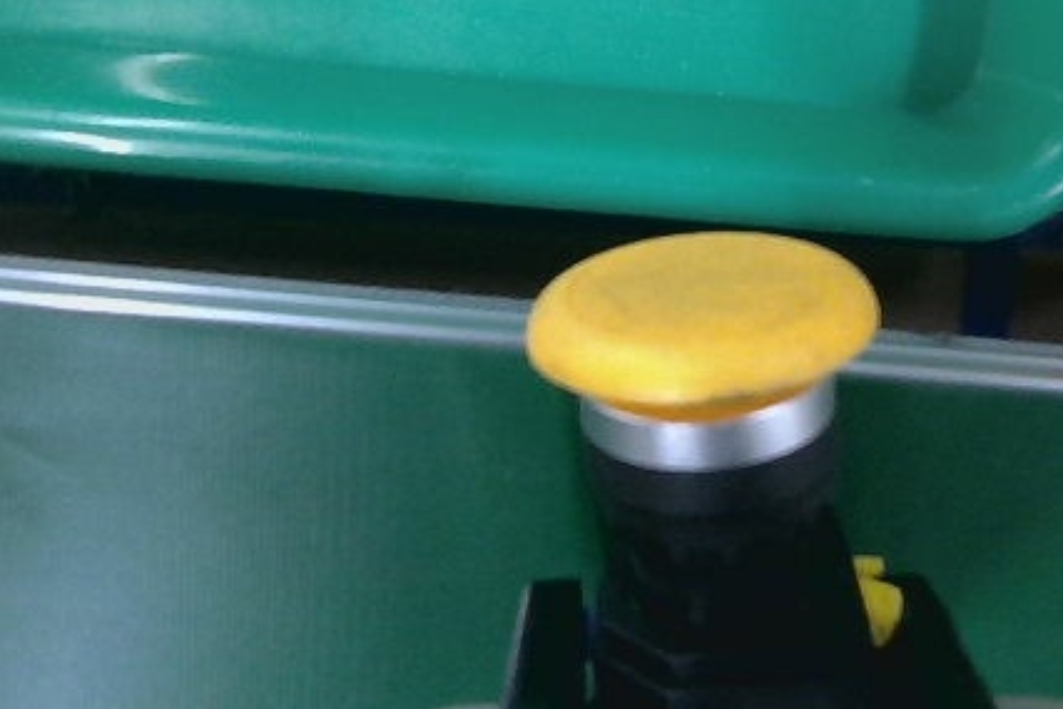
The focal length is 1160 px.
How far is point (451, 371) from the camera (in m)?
0.16
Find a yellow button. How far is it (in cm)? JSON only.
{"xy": [710, 324], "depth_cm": 13.1}
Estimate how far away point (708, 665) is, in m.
0.13
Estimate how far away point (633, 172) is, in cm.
20.2
